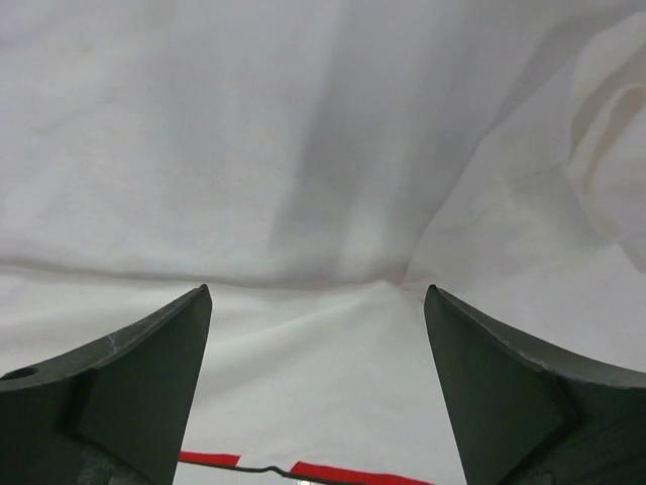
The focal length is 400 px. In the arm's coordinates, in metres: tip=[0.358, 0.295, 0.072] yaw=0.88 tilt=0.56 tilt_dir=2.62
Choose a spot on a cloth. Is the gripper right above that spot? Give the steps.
Cloth: pixel (317, 159)
Going straight down, the gripper lands at: (327, 253)
Error right in the picture ~ -0.004 m
Error up in the picture ~ 0.046 m
Picture right, in the arm's axes = (cos(yaw), sin(yaw)) = (cos(0.88), sin(0.88)) = (0.637, 0.771)
Picture up, in the arm's axes = (-sin(yaw), cos(yaw)) = (-0.771, 0.637)
Move = error right * picture right + error up * picture up = -0.004 * (0.637, 0.771) + 0.046 * (-0.771, 0.637) = (-0.038, 0.026) m
Target = tip + move = (0.358, 0.295) + (-0.038, 0.026) = (0.320, 0.321) m
Distance to move = sqrt((-0.038)**2 + 0.026**2) = 0.046 m
Lined up (within 0.02 m)? 0.046 >= 0.02, so no
